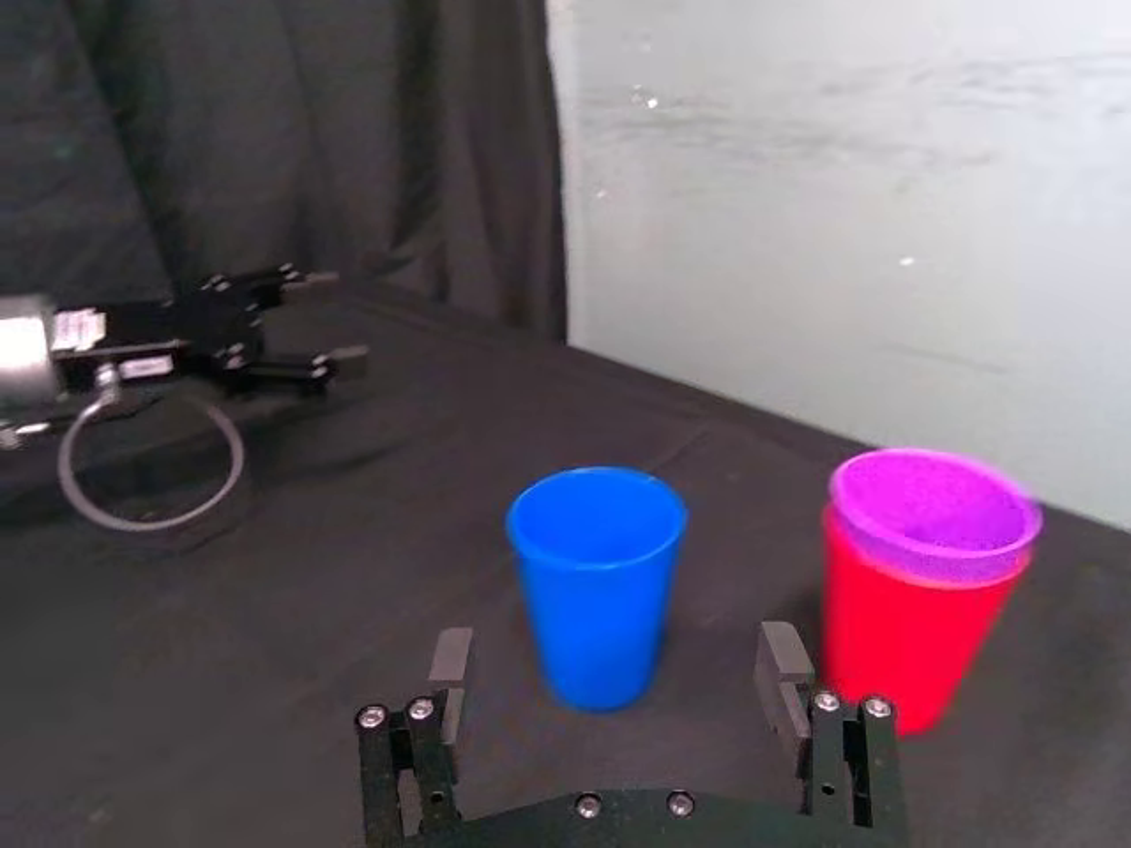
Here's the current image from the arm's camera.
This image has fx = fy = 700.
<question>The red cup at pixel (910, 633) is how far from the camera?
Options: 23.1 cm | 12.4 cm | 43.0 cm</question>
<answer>23.1 cm</answer>
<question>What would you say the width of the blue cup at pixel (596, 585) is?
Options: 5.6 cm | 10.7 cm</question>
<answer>5.6 cm</answer>
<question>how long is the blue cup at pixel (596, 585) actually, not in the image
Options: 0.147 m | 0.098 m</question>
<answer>0.098 m</answer>
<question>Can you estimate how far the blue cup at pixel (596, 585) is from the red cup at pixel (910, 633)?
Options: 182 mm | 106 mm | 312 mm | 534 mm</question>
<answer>106 mm</answer>
